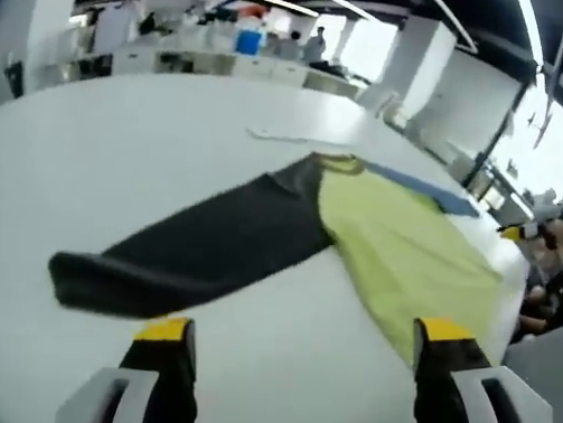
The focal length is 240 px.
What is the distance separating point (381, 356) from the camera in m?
0.179

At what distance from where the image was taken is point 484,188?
5.284 ft

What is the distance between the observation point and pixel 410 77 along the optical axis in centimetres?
332.1

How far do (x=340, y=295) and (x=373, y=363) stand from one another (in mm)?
78

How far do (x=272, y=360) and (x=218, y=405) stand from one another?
5.8 centimetres

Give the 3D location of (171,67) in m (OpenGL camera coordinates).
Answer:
(-1.964, 2.503, -3.286)

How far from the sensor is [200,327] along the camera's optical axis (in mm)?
167

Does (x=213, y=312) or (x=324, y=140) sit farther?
(x=324, y=140)

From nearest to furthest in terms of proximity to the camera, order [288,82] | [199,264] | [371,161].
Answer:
[199,264] → [371,161] → [288,82]

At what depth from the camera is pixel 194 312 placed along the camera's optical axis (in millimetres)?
175

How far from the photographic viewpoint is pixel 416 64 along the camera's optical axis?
10.281 ft

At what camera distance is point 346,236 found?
286mm

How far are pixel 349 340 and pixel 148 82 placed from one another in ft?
2.887

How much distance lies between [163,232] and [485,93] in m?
5.079

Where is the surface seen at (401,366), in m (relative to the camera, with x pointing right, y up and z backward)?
(0.113, -0.150, -0.173)

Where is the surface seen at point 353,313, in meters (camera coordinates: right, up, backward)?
(0.070, -0.101, -0.212)

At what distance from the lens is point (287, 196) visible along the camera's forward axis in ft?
1.059

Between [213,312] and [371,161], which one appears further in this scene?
[371,161]

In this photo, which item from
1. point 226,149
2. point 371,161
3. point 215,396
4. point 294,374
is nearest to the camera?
point 215,396

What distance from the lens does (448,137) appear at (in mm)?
3570

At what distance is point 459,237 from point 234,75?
223.0 centimetres

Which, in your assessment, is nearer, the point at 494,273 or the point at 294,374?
the point at 294,374

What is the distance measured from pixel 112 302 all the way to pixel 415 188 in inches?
23.00
